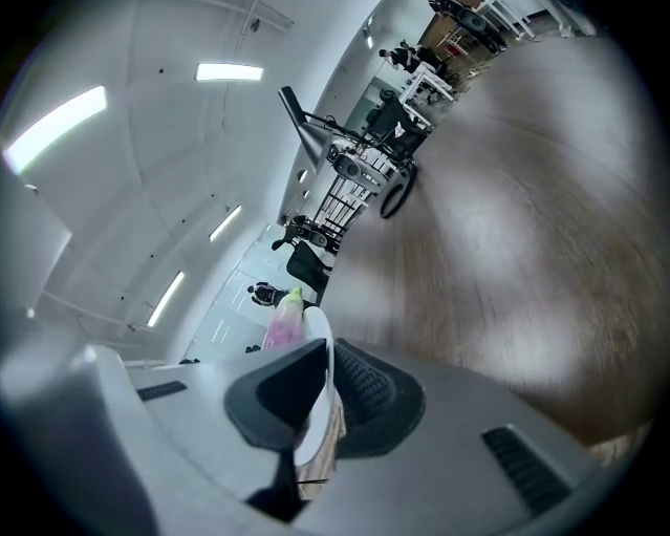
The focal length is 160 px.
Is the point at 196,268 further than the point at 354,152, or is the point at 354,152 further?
the point at 196,268

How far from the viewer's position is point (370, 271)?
0.444 metres

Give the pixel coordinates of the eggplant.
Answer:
(284, 323)

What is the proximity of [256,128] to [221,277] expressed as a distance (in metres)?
3.817

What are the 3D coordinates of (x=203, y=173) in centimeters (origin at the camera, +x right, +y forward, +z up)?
(-292.4, 261.1, 208.9)

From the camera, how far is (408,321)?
237 mm

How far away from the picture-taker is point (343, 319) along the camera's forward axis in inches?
17.85

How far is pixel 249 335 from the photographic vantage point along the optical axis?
3.650m

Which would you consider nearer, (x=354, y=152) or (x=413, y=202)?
(x=413, y=202)

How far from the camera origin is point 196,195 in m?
2.796

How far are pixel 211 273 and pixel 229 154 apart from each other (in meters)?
3.070

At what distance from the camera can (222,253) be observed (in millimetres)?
3944

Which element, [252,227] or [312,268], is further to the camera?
[252,227]

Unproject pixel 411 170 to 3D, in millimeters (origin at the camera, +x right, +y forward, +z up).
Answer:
(248, 435, 314)

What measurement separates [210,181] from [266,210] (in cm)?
200.6

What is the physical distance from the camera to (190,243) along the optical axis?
3.196 meters

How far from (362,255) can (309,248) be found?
4.206 ft

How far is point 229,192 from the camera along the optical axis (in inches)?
148.14
